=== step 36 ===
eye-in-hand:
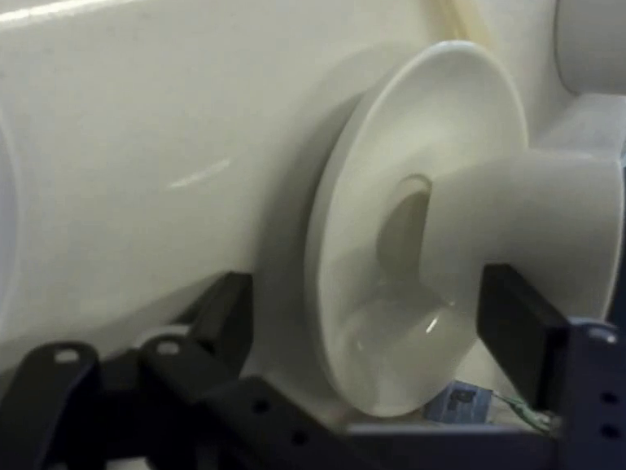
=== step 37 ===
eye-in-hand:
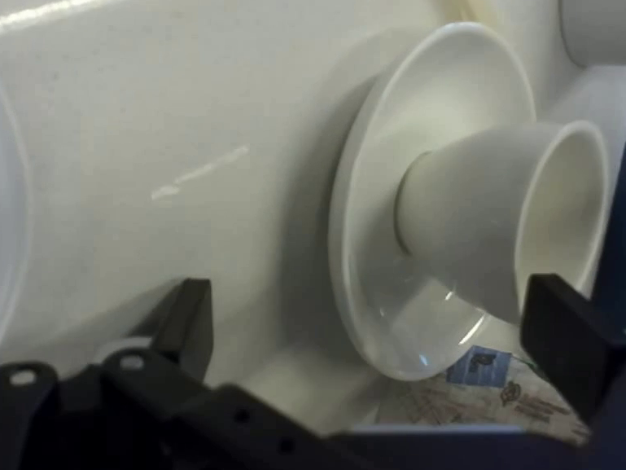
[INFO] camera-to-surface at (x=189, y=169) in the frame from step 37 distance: 14.6 cm.
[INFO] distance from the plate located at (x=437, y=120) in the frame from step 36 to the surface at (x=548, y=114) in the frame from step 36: 11.5 cm.
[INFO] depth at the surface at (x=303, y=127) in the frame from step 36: 16.6 cm.
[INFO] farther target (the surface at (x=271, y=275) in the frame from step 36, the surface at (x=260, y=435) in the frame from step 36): The surface at (x=271, y=275) in the frame from step 36.
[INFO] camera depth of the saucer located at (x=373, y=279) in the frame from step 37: 20.5 cm.
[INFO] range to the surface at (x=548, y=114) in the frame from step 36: 28.5 cm.
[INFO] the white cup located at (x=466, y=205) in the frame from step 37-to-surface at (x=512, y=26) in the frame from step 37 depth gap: 7.0 cm.
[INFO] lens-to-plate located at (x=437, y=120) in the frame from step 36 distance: 19.4 cm.
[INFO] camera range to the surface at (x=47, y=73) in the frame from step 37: 11.4 cm.
